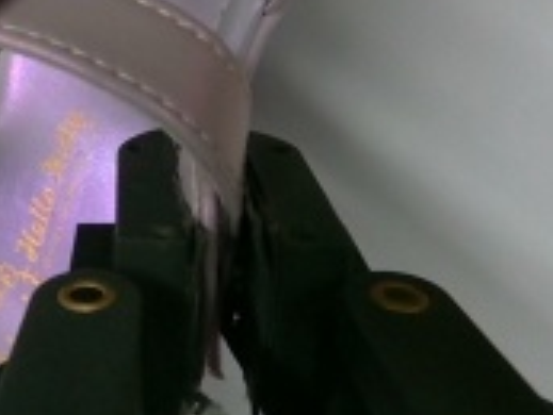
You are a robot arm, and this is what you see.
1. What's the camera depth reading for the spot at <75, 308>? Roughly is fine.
The spot at <75, 308> sits about 7 centimeters away.
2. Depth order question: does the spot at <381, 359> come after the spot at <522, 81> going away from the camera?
No.
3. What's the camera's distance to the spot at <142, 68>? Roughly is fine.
It's roughly 7 centimeters from the lens.
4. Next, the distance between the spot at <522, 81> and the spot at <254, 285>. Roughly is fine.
Just about 13 centimeters.
